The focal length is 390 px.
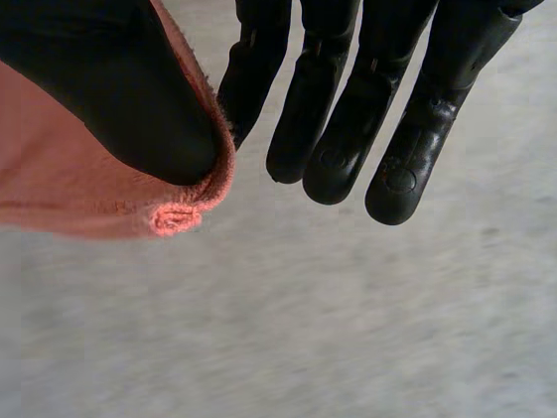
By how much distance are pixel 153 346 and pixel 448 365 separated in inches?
18.42

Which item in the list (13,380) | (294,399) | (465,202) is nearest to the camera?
(13,380)

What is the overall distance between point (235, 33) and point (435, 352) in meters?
0.59

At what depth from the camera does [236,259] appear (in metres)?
0.56

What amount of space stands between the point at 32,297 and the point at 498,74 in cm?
80.0

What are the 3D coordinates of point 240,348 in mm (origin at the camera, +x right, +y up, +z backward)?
(-54, -200, -554)

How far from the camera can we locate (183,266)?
21.16 inches

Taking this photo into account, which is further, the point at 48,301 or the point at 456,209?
the point at 456,209

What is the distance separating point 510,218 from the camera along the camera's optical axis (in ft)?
2.23

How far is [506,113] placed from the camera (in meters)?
0.68

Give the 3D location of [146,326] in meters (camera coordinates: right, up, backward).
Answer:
(-0.179, -0.159, -0.523)

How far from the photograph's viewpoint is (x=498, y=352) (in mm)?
665

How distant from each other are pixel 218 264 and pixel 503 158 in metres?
0.52

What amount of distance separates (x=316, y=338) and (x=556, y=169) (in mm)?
531

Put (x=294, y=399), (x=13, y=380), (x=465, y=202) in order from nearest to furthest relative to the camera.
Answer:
(x=13, y=380) → (x=294, y=399) → (x=465, y=202)

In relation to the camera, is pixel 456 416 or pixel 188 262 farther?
pixel 456 416

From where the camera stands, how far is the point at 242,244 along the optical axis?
0.56 metres

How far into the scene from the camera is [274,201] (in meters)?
0.57

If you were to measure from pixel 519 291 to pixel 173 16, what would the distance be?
0.71m

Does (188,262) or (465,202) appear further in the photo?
(465,202)

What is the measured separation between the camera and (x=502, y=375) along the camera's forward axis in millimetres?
665

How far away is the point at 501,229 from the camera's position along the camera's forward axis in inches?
26.52

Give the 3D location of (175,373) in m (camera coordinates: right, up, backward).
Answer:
(-0.142, -0.227, -0.531)
